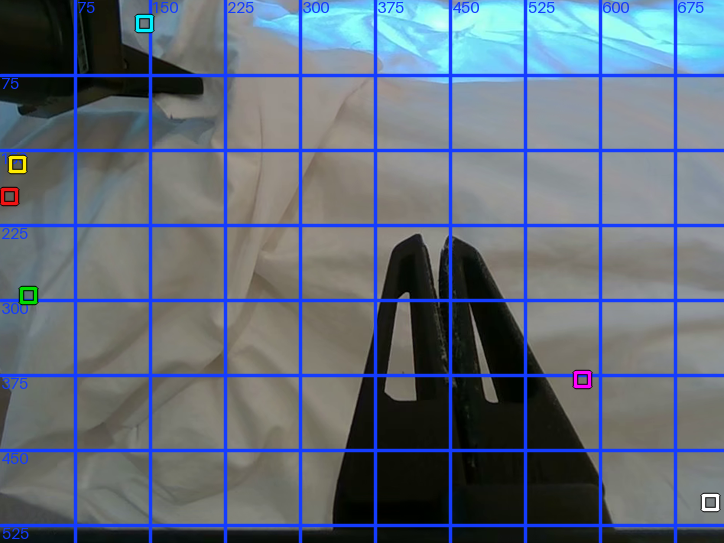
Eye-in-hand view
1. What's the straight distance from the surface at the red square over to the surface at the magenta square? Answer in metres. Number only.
0.384
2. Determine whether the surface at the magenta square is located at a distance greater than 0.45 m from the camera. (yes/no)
No.
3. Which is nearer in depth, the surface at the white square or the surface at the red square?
surface at the white square
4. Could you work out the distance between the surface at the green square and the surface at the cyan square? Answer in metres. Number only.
0.193
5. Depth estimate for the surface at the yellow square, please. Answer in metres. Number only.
0.337
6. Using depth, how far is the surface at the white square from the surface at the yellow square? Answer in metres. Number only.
0.466
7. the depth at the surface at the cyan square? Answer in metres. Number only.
0.340
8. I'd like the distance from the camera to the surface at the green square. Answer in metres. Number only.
0.322
